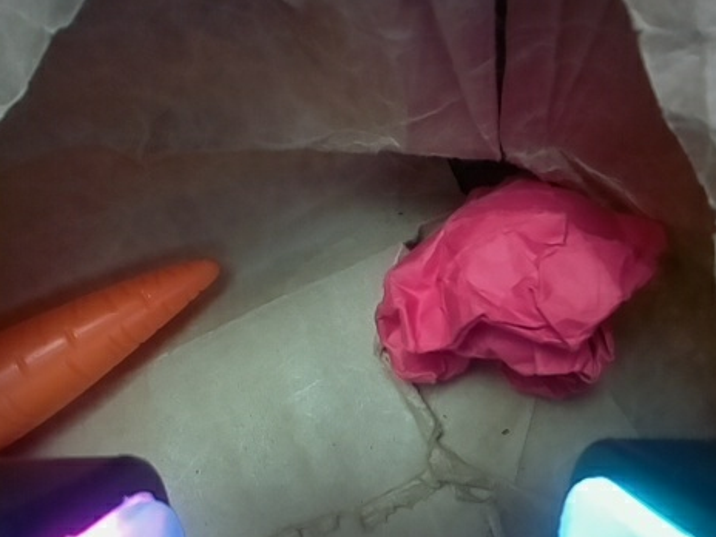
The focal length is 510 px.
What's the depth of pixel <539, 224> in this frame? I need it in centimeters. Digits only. 9.6
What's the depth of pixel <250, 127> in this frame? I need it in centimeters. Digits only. 11.5
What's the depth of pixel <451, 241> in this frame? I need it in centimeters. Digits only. 10.6
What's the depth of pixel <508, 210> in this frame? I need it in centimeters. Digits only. 10.2
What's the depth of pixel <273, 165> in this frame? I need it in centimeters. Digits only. 14.7
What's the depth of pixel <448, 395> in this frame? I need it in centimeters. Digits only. 13.9
